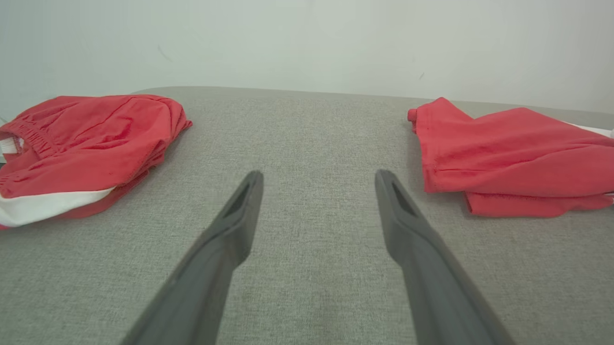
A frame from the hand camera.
Which has the larger distance to the camera, point <259, 321> or point <145, 55>?
=> point <145, 55>
is point <62, 183> closer than 4 in to the camera
=> no
Is point <517, 122> in front of point <321, 210>, as seen from the camera?
=> no
